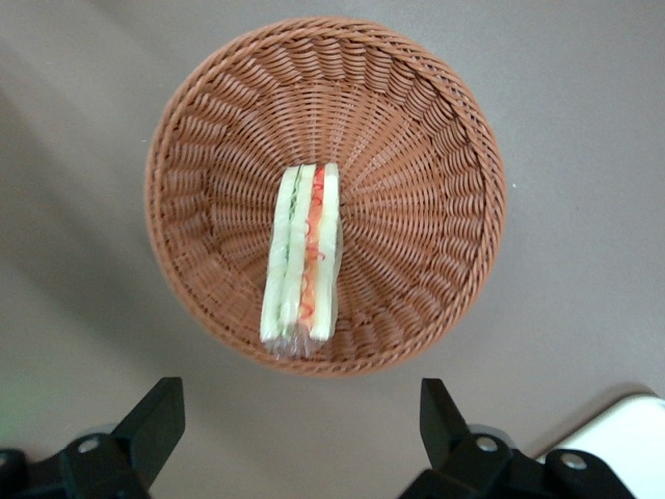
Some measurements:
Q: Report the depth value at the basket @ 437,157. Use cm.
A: 34.9
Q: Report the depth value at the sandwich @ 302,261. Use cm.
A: 29.7
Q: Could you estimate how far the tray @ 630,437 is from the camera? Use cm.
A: 42.2
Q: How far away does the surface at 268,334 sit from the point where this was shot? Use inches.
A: 10.9
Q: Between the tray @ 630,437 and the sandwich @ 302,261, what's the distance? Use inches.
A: 15.9
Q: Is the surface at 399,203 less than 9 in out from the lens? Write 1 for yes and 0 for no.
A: 0
